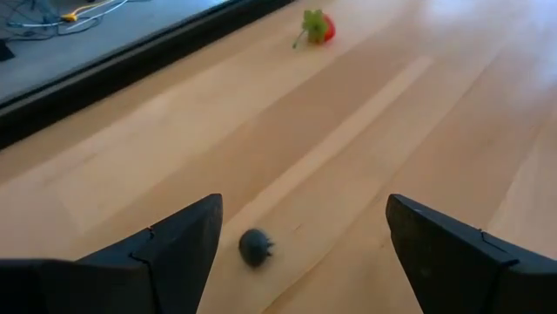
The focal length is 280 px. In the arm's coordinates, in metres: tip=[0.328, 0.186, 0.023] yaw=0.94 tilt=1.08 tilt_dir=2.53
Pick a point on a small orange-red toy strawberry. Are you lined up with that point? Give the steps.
Small orange-red toy strawberry: pixel (318, 25)
Going straight down, the gripper lands at: (304, 240)
Gap right in the image ≈ 0.019 m
Gap up in the image ≈ 0.174 m
Image right, in the arm's axes = (cos(yaw), sin(yaw)) = (cos(0.94), sin(0.94)) = (0.590, 0.808)
Image up, in the arm's axes = (-sin(yaw), cos(yaw)) = (-0.808, 0.590)
Move = gap right * image right + gap up * image up = 0.019 * (0.590, 0.808) + 0.174 * (-0.808, 0.590) = (-0.129, 0.118) m
Target = tip + move = (0.328, 0.186) + (-0.129, 0.118) = (0.199, 0.304) m
Distance to move = sqrt((-0.129)^2 + 0.118^2) = 0.175 m
Lined up (within 0.02 m)? 0.175 >= 0.02, so no
